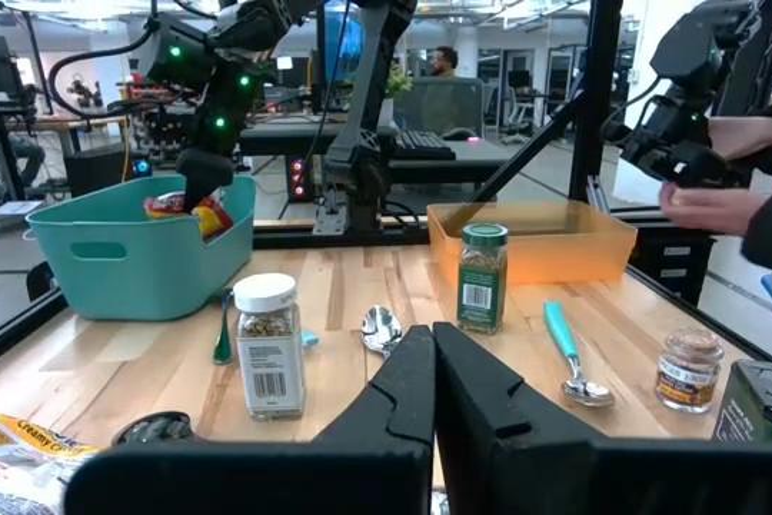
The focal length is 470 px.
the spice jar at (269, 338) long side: 11.1 cm
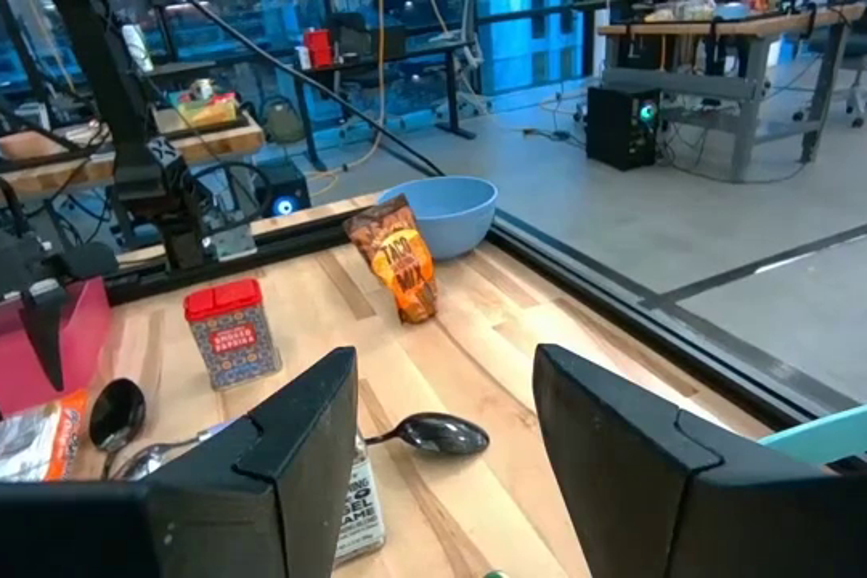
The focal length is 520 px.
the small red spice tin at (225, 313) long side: 8.8 cm
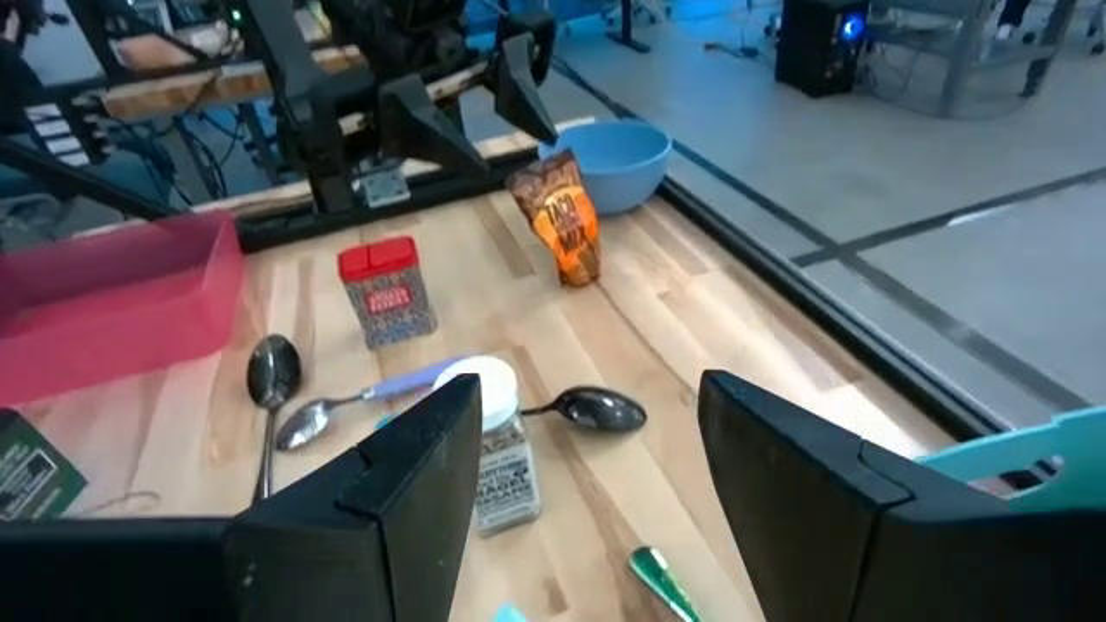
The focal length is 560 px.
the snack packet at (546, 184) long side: 12.2 cm
